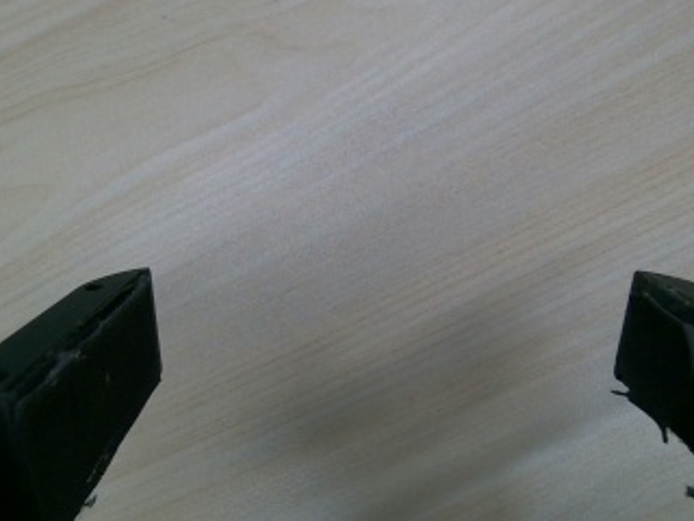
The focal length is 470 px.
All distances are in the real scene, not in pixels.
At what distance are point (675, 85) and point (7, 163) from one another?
200mm

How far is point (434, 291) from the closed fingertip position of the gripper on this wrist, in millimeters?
19

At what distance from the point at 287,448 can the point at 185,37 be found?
128mm

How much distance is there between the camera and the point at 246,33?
14.6cm

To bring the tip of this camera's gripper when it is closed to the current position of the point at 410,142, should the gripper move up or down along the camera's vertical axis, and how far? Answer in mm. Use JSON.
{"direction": "up", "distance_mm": 40}

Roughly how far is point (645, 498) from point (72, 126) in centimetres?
18.9

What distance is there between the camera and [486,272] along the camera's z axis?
12.5cm

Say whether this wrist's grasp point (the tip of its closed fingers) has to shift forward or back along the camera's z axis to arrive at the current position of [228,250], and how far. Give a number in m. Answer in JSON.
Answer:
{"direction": "forward", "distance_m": 0.021}

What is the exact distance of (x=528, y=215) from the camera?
0.417 feet

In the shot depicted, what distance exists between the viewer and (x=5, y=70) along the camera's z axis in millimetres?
153

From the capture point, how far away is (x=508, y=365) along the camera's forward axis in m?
0.120

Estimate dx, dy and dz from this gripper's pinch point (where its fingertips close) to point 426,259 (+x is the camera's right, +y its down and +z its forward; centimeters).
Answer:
(1.2, -0.7, 1.5)

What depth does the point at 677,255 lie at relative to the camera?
4.78 inches

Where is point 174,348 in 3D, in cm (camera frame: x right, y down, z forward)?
(-4.8, 2.4, 12.9)

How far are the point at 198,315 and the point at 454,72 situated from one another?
0.333 feet

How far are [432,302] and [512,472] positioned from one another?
46mm

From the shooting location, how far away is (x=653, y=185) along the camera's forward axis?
12.5cm

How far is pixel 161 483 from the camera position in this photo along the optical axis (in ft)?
0.403

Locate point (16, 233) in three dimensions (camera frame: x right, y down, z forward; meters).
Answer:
(-0.101, -0.008, 0.141)

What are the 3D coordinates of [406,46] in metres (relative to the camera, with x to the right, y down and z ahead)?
(0.018, -0.064, 0.140)

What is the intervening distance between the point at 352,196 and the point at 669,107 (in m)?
0.091

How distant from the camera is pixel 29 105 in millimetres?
149
